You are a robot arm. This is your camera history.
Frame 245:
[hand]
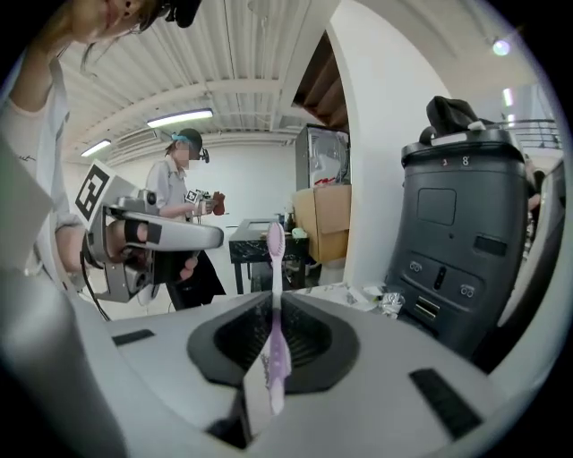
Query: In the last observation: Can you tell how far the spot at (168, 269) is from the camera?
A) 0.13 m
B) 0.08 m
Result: A
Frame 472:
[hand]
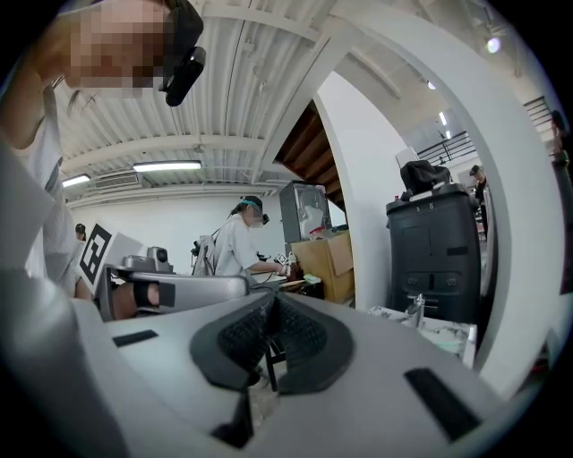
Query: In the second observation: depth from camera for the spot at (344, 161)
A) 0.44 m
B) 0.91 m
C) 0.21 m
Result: B
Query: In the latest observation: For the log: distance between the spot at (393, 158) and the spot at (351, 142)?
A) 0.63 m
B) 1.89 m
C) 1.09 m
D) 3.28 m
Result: C
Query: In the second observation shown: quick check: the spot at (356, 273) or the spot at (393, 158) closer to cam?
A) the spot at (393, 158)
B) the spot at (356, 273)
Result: B
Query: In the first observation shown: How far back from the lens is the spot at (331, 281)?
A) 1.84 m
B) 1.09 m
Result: B
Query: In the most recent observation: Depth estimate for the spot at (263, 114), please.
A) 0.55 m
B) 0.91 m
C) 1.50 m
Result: C
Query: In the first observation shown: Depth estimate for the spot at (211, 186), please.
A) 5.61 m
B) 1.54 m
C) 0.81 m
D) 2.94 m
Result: D
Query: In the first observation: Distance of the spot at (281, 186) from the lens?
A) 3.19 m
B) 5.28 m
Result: A
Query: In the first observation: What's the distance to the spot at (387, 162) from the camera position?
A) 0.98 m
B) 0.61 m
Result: B
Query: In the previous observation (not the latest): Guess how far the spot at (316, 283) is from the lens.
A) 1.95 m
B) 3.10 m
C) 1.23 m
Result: C
